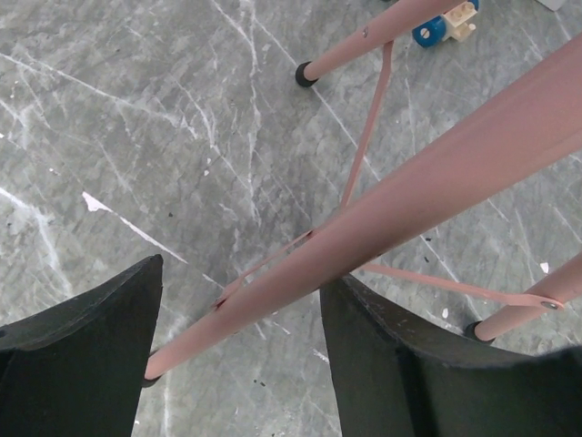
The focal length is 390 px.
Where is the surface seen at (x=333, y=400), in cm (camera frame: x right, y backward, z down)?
(3.1, -29.8, 13.7)

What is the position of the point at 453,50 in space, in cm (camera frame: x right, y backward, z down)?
(15.8, -39.9, -16.5)

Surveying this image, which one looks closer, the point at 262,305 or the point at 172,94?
the point at 262,305

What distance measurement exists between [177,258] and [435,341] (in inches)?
9.75

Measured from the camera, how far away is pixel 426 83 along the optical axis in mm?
383

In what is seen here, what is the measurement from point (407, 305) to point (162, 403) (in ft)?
0.67

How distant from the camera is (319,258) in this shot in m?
0.11

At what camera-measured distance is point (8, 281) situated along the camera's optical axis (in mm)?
266

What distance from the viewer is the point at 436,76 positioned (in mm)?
387

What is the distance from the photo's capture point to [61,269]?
0.905ft

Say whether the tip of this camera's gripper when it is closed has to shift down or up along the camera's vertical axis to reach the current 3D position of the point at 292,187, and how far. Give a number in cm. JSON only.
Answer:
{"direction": "up", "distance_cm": 4.4}

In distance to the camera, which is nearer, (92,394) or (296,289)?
(92,394)

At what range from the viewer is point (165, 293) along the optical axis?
28.8cm

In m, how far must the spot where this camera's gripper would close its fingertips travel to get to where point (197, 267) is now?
0.16

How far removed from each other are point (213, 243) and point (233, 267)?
0.02m

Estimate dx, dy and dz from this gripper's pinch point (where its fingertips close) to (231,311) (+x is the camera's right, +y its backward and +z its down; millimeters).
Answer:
(-4, -1, 17)

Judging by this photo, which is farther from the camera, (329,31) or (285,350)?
(329,31)

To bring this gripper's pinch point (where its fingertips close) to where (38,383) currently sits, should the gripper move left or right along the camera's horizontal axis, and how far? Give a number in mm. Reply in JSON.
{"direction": "left", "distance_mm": 23}

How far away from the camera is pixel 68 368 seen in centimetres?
7.2

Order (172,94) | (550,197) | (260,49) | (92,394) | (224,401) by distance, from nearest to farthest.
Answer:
1. (92,394)
2. (224,401)
3. (172,94)
4. (260,49)
5. (550,197)

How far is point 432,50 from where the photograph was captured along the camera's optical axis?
394 mm

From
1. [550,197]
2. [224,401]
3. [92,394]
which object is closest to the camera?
[92,394]

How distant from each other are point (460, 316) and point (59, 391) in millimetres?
326

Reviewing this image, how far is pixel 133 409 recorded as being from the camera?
0.11 metres

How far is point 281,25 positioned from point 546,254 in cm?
31.6

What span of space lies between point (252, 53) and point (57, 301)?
10.30 inches

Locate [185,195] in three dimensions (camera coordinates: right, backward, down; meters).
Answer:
(-0.084, -0.309, -0.019)
